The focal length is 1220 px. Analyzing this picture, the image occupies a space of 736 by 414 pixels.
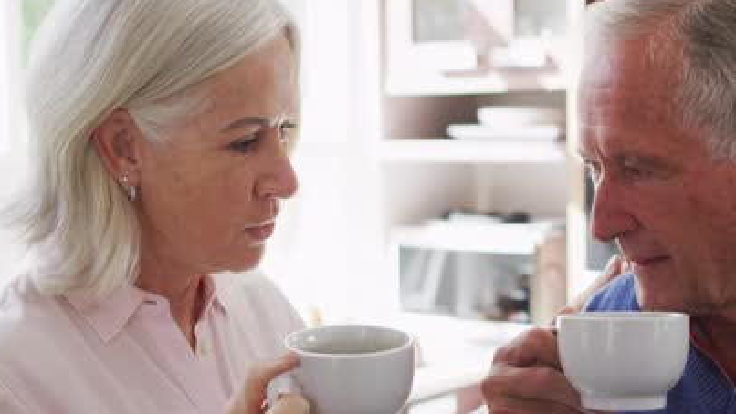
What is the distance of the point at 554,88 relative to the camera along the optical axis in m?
3.38

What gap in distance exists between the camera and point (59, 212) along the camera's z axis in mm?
1428

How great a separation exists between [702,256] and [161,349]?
63 cm

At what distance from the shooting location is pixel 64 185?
1.41 metres

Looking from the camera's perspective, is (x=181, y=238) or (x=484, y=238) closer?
(x=181, y=238)

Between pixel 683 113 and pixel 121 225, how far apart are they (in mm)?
644

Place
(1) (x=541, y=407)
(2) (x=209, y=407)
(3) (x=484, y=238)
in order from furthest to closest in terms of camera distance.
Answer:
(3) (x=484, y=238)
(2) (x=209, y=407)
(1) (x=541, y=407)

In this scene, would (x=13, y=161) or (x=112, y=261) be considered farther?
(x=13, y=161)

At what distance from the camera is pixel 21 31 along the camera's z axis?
9.87ft

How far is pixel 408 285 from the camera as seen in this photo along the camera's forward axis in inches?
147

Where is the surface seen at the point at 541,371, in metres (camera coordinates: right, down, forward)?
(0.17, 0.16, 1.19)

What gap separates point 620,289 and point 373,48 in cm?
239

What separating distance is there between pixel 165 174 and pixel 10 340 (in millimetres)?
248

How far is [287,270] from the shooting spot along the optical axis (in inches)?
152

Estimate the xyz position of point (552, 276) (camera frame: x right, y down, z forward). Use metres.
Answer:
(0.53, 0.20, 3.47)

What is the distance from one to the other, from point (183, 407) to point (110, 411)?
9cm

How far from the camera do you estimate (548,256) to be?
347 cm

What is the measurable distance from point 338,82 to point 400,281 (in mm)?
665

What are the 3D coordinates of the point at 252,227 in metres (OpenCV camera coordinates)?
(-0.13, 0.02, 1.42)

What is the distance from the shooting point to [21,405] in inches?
50.8

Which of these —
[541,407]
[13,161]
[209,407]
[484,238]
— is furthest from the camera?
[484,238]

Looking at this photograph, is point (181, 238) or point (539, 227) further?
point (539, 227)

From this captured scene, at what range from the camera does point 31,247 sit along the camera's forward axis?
1.45 metres
